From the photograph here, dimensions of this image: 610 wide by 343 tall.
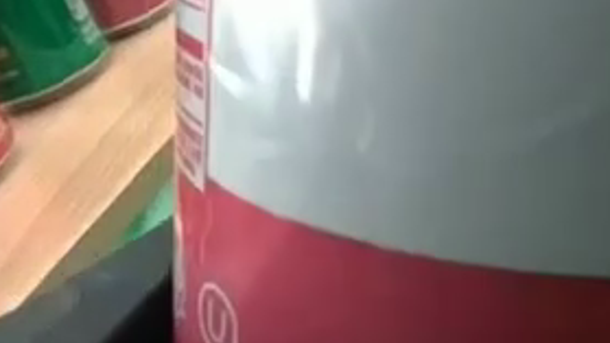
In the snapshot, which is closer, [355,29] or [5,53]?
[355,29]

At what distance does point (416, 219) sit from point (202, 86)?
0.024m

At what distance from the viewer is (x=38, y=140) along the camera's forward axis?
29.5 centimetres

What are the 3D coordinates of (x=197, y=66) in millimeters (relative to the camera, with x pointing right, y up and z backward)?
(-10, 10, -67)

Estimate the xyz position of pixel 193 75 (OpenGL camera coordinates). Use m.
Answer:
(-0.010, 0.009, -0.068)

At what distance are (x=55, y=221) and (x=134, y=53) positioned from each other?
0.431 feet

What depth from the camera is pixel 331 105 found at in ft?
0.185

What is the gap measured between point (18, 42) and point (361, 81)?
287mm

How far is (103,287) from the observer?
7.7 centimetres

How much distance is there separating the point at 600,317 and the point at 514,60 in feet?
0.070

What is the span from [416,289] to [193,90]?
2.8 cm

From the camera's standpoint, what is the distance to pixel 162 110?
0.931 ft

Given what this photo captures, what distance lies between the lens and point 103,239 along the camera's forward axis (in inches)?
9.11

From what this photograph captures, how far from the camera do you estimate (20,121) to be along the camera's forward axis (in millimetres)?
315

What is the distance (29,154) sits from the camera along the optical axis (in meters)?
0.285

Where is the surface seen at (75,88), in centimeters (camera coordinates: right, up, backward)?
(-10.2, 3.8, -32.9)

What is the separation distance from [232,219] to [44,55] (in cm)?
27.7

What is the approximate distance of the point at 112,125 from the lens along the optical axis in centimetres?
28.6

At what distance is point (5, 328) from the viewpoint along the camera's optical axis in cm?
6.9

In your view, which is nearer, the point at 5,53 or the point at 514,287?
the point at 514,287

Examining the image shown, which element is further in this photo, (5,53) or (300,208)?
(5,53)
